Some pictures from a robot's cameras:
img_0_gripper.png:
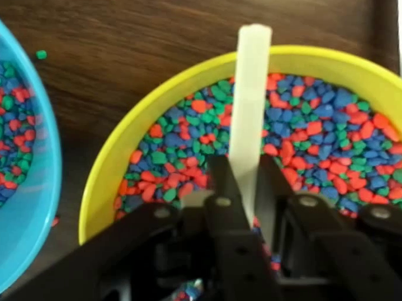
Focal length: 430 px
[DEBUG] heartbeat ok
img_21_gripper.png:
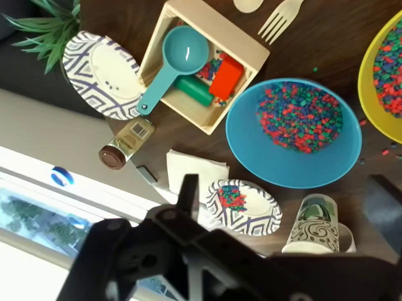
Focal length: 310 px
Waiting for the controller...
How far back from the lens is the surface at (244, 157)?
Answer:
Its depth is about 17.9 in.
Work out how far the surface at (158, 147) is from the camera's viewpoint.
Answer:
Maybe 23.9 in.
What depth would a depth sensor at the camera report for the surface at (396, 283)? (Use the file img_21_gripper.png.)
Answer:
I'd estimate 2.8 in.
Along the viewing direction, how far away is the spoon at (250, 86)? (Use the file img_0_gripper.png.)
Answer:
6.1 in or so.
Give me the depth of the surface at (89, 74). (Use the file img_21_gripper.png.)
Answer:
About 21.2 in from the camera.
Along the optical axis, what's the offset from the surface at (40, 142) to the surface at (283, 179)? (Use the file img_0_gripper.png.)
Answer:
Something like -3.2 in.
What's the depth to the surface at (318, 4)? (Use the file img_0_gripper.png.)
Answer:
The surface at (318, 4) sits about 9.1 in away.
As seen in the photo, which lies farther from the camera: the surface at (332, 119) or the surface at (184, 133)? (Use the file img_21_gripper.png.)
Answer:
The surface at (184, 133) is the farther one.
